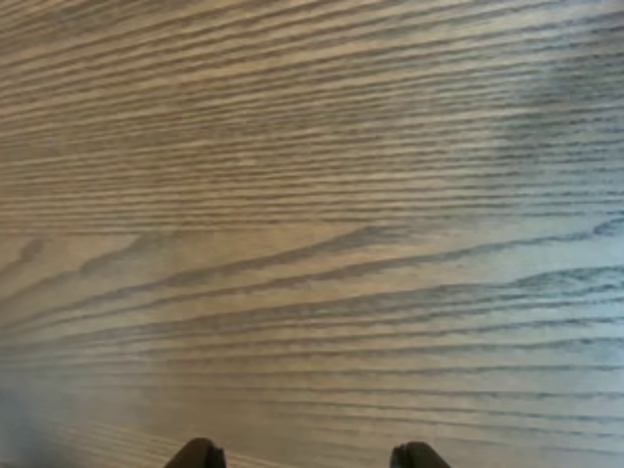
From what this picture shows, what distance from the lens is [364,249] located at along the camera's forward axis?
216 millimetres

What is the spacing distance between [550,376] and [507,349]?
0.049 feet

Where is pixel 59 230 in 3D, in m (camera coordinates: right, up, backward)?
(-0.114, 0.001, -0.296)

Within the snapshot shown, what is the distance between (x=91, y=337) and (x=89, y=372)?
2.8cm

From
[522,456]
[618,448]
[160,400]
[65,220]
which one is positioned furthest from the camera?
[160,400]

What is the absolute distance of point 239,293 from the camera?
10.11 inches

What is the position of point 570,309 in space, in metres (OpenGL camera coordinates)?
(0.075, -0.022, -0.190)

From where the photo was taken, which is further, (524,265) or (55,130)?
(55,130)

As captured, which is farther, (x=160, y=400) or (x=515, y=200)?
(x=160, y=400)

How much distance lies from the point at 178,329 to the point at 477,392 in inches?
5.22

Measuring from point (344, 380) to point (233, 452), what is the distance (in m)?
0.095

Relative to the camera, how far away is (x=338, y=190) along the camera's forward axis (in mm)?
209

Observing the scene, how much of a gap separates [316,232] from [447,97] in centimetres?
6.8

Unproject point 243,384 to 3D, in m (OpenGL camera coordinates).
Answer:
(-0.030, -0.065, -0.285)

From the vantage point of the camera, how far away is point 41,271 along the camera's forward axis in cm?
32.0

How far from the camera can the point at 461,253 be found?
19.9 cm

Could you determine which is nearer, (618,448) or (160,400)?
(618,448)

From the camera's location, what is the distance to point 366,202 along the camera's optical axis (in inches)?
8.13

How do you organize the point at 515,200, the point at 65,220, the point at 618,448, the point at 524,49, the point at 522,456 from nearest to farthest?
1. the point at 524,49
2. the point at 515,200
3. the point at 618,448
4. the point at 522,456
5. the point at 65,220

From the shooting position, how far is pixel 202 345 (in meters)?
0.286

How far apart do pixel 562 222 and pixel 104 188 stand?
0.176m

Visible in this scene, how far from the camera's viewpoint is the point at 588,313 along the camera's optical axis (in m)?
0.188

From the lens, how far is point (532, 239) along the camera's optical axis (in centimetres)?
18.5
